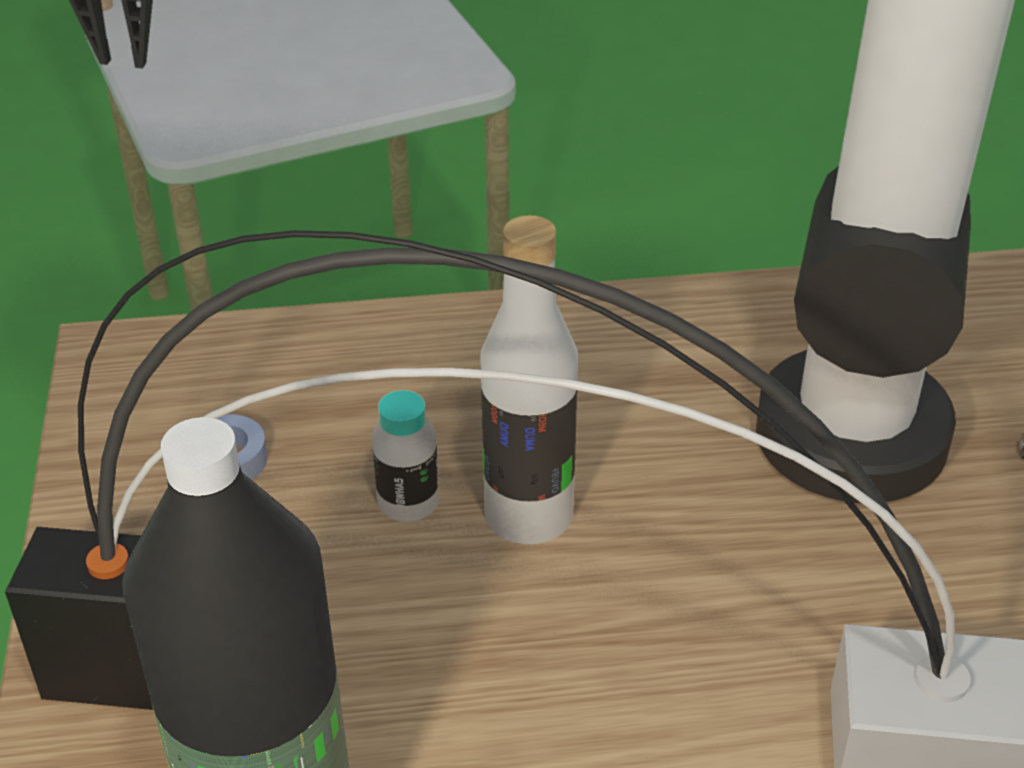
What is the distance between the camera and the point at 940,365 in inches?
44.72

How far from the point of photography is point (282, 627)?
653 millimetres

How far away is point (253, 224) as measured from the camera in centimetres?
235.6

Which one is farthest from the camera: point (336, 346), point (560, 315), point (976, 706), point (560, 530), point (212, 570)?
point (336, 346)

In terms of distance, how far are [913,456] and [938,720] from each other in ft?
0.78

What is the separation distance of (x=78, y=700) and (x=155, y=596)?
0.30m

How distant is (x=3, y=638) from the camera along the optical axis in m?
1.74

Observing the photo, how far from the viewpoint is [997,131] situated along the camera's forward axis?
8.351 feet

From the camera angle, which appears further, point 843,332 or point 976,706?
point 843,332

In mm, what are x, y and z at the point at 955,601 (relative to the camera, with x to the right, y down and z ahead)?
(281, 138, 963)

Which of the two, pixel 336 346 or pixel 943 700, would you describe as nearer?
pixel 943 700

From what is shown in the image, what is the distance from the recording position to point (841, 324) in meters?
0.95

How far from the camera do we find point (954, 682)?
2.723 ft

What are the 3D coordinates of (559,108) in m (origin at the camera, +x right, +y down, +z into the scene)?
(0.081, -0.472, 2.609)

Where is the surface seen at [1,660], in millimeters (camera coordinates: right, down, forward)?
(-577, 313, 1720)

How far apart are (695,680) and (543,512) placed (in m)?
0.15

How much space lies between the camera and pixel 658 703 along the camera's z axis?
90.5 cm

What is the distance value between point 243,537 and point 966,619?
0.51 meters

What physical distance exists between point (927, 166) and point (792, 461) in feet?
0.78

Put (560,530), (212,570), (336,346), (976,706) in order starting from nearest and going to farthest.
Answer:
1. (212,570)
2. (976,706)
3. (560,530)
4. (336,346)

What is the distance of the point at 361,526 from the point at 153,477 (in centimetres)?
15.5

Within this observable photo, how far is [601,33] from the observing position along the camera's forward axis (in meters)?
2.81

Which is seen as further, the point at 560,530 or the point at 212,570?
the point at 560,530
